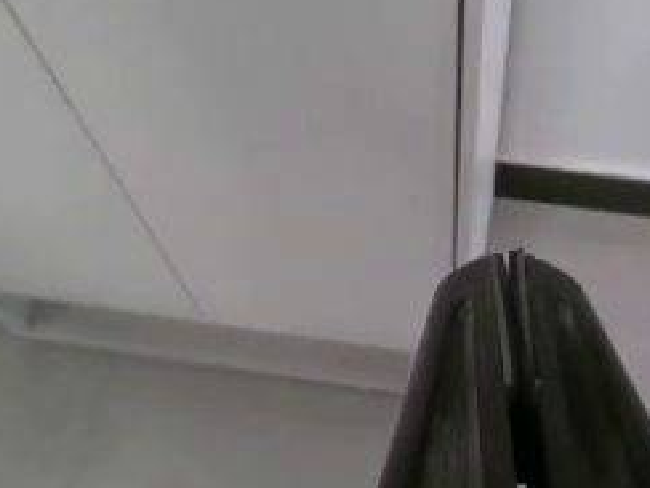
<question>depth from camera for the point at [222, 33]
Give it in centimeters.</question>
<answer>56.1 cm</answer>
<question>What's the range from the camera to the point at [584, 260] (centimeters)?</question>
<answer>110.8 cm</answer>
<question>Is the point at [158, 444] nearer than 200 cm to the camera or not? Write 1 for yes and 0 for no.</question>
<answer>1</answer>
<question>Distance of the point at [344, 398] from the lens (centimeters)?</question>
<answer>108.7 cm</answer>
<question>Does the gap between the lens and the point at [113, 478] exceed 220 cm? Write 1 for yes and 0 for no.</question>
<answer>0</answer>
